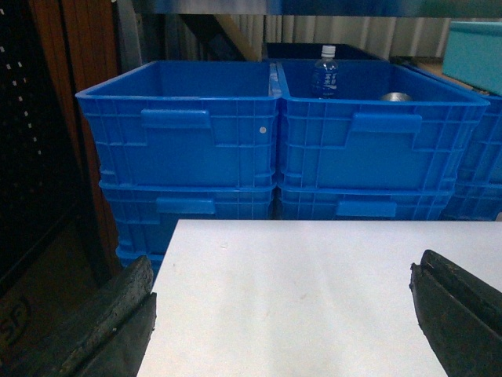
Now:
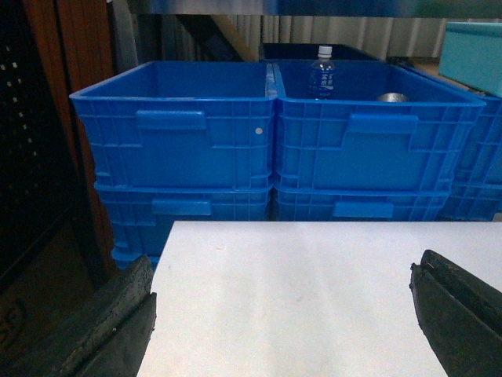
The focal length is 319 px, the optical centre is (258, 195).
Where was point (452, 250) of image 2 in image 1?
[455, 250]
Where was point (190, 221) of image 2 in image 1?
[194, 219]
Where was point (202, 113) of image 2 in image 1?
[207, 112]
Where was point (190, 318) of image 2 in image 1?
[195, 315]
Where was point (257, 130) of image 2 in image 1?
[261, 129]
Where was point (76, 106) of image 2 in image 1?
[82, 105]
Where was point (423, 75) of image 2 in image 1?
[426, 75]
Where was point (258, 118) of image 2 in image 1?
[262, 118]
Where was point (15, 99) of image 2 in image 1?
[20, 98]
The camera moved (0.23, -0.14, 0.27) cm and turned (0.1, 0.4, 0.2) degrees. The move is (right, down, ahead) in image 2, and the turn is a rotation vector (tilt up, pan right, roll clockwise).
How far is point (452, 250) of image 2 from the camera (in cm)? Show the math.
In image 1: (455, 250)
Lens distortion: small
Corrected for the turn = (455, 250) rotated by (-0.1, -0.4, -0.2) degrees = (452, 250)
Parallax in x = 452 − 452 = 0 px, too small to triangulate
Estimated depth ≈ 49.5 cm
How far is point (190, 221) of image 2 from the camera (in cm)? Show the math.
In image 1: (194, 219)
Lens distortion: small
Corrected for the turn = (194, 219) rotated by (-0.1, -0.4, -0.2) degrees = (192, 220)
Parallax in x = 192 − 190 = 2 px, too small to triangulate
Estimated depth ≈ 55.8 cm
